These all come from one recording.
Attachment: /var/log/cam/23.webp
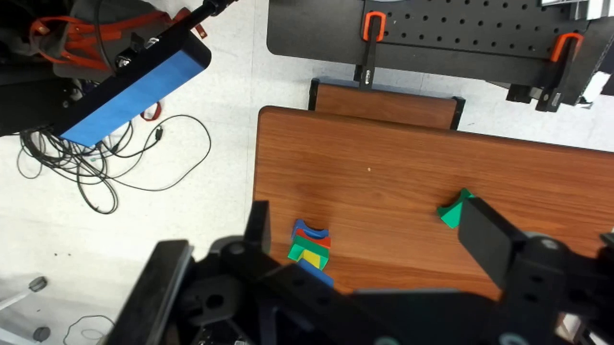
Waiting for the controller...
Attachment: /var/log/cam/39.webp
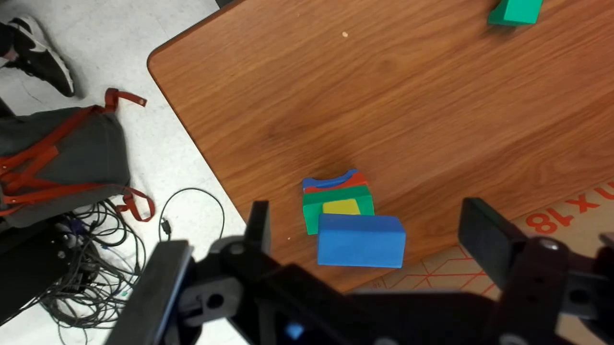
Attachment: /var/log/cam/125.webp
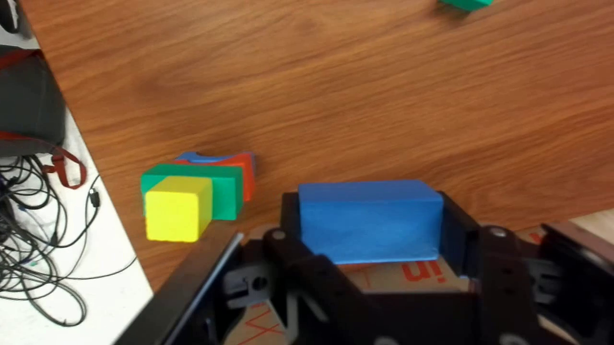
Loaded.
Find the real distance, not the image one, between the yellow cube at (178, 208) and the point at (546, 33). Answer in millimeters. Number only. 309
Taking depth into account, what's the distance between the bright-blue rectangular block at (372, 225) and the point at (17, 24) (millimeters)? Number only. 1276
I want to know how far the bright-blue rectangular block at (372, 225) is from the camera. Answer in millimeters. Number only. 148
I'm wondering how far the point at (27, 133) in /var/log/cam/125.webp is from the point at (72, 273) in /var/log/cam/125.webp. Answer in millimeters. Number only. 542
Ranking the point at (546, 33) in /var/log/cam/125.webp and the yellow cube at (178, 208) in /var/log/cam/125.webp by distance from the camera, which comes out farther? point at (546, 33) in /var/log/cam/125.webp
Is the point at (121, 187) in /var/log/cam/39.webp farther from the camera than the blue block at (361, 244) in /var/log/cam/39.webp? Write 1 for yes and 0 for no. 1
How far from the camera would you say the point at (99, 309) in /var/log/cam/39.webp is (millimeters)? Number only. 1365
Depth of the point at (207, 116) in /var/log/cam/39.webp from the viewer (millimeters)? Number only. 376
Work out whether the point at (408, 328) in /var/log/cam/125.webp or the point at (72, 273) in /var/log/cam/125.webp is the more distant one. point at (72, 273) in /var/log/cam/125.webp
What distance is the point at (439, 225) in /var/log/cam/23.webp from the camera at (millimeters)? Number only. 616
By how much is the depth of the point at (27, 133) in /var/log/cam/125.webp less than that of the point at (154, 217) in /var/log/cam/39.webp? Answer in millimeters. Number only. 295
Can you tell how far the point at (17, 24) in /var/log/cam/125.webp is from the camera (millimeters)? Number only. 996
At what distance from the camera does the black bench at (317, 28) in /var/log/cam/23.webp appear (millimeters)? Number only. 538
